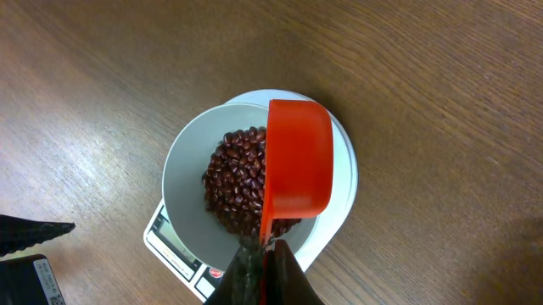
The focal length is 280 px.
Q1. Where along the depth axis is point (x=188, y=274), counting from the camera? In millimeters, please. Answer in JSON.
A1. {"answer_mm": 279}

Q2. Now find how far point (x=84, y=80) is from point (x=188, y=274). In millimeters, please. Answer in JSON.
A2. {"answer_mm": 276}

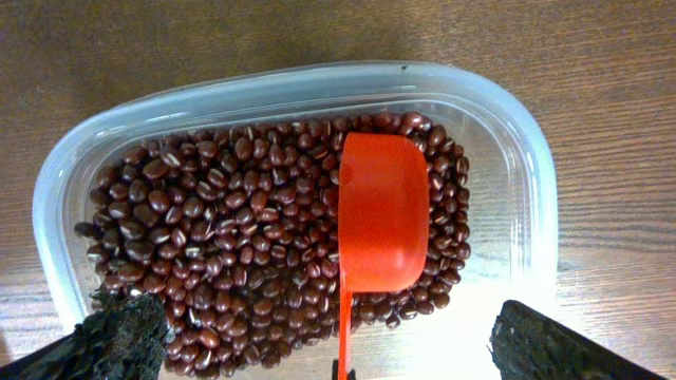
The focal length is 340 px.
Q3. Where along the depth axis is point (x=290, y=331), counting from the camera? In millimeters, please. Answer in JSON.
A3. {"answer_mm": 137}

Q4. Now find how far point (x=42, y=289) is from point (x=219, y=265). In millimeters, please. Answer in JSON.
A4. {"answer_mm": 147}

